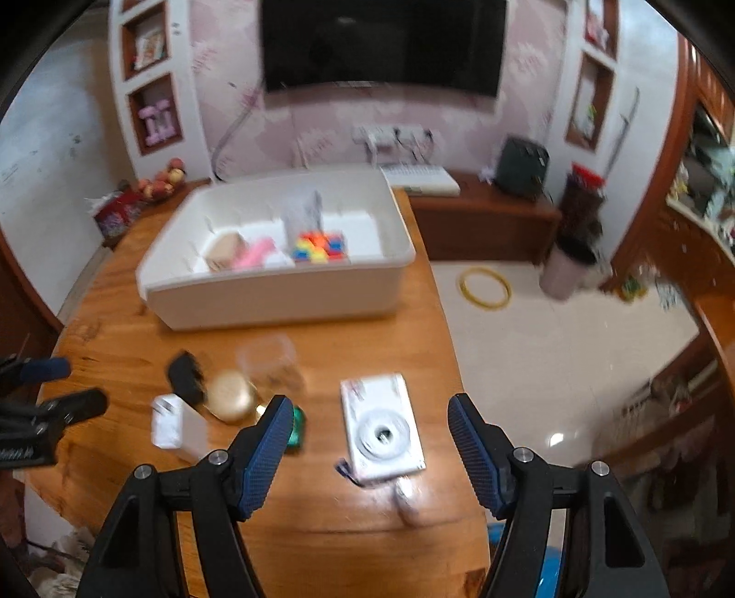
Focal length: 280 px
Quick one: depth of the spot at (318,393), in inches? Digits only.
10.1
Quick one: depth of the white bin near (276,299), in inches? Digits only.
10.6
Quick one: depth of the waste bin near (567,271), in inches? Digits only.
42.5
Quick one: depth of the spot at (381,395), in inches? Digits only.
9.2
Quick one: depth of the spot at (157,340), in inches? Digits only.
11.3
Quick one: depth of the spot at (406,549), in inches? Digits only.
6.7
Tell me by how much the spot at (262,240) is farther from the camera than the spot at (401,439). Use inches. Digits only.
6.2
